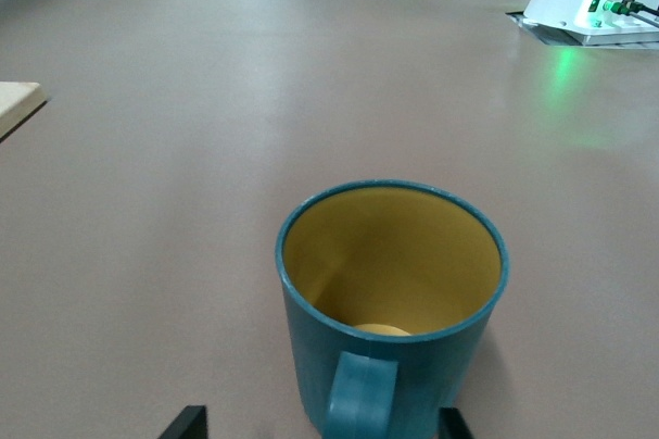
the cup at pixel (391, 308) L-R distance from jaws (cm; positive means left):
-3.1
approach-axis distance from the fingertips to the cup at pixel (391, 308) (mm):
55
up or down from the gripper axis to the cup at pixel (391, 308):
up
